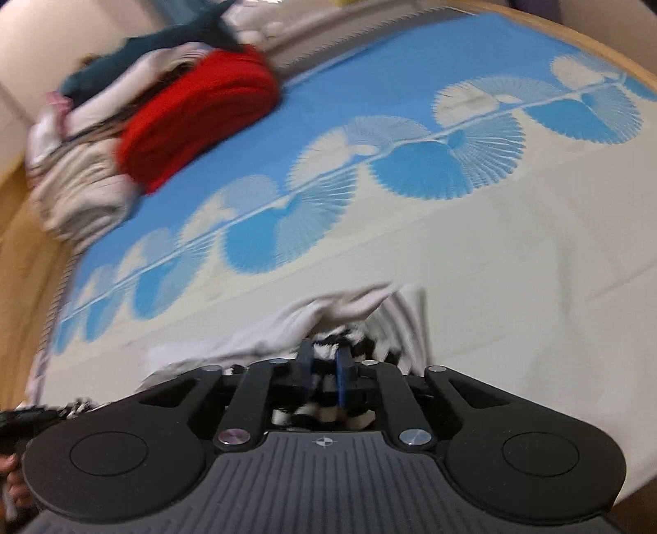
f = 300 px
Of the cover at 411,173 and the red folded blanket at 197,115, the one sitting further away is the red folded blanket.
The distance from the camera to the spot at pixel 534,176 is 0.325 m.
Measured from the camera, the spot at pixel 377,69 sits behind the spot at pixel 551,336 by 0.458 m.
